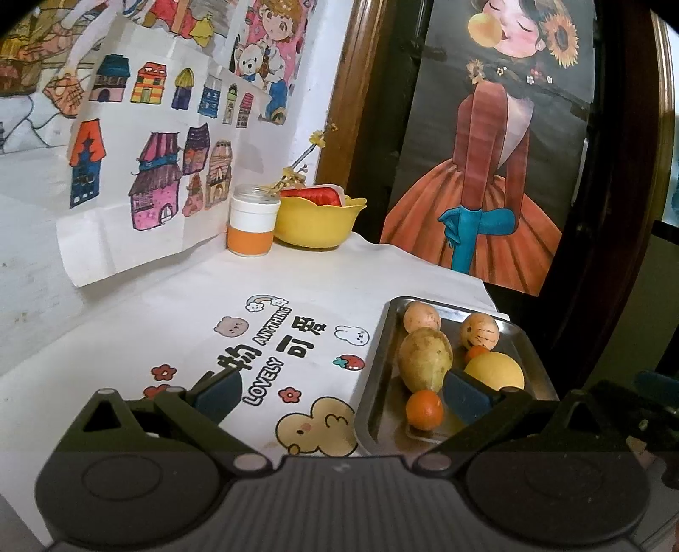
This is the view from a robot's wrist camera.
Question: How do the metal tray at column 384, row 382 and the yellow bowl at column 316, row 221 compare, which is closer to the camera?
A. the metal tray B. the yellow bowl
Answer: A

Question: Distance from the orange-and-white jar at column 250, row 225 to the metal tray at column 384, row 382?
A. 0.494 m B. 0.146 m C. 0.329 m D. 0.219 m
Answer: C

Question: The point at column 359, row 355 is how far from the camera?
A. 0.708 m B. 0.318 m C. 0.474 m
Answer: B

